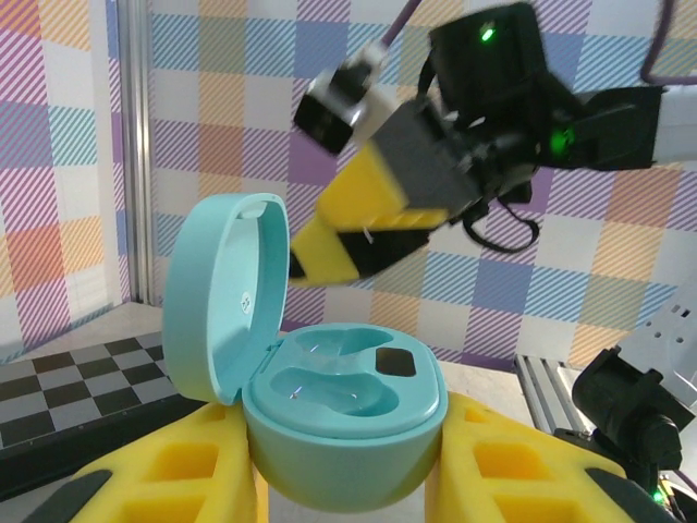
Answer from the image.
The case at (343, 420) appears at a camera distance of 0.069 meters.
The estimated depth of the spot at pixel (539, 321) from the camera is 0.730 meters.
The depth at the spot at pixel (41, 472) is 0.391 meters.
The photo places the spot at pixel (149, 191) at a depth of 0.821 meters.
The depth of the spot at pixel (32, 265) exceeds that of the spot at pixel (251, 380) by 0.552 meters.
The spot at pixel (461, 287) appears at a camera distance of 0.744 meters.
The case at (343, 420) and the spot at pixel (32, 265) are 0.732 meters apart.
Along the camera's viewing axis, the spot at pixel (327, 437) is 0.067 meters out.
